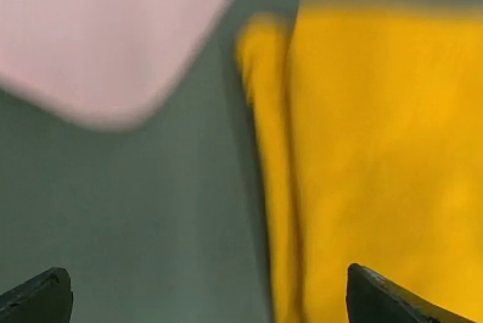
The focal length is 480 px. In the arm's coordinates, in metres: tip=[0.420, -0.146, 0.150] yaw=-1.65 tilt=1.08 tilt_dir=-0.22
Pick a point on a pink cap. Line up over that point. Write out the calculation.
Pink cap: at (84, 18)
Spot straight below the gripper: (155, 293)
Gap right in the picture ≈ -0.044 m
Gap up in the picture ≈ 0.131 m
Picture right, in the arm's axes = (cos(yaw), sin(yaw)) = (cos(-1.65), sin(-1.65)) = (-0.079, -0.997)
Picture up, in the arm's axes = (-sin(yaw), cos(yaw)) = (0.997, -0.079)
Move = gap right · picture right + gap up · picture up = -0.044 · (-0.079, -0.997) + 0.131 · (0.997, -0.079) = (0.134, 0.034) m
Target = tip + move = (0.420, -0.146) + (0.134, 0.034) = (0.554, -0.112) m
Length of the move = √(0.134² + 0.034²) = 0.138 m
Lined up before moving (within 0.02 m)? 0.138 ≥ 0.02, so no
